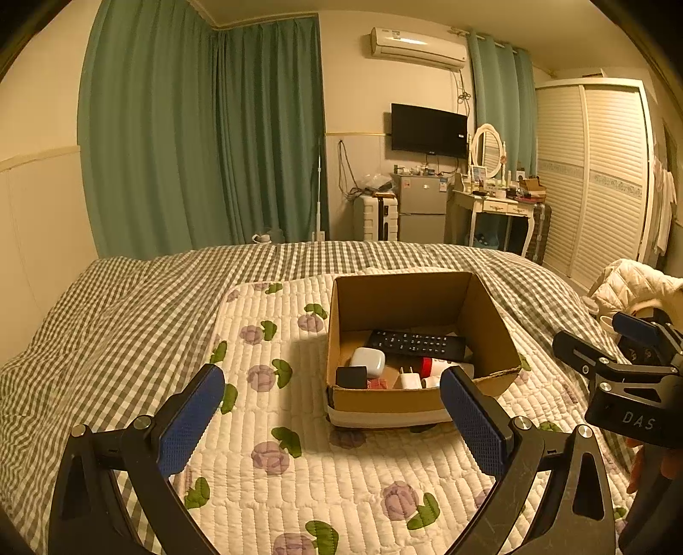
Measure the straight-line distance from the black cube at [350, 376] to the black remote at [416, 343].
118 mm
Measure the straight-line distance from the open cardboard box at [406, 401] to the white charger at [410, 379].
61 mm
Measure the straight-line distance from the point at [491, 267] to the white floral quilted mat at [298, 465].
622 mm
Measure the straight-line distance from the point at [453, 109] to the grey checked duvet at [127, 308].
2647 mm
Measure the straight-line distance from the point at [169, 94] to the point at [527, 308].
1893 mm
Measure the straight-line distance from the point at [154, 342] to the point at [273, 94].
2292 mm
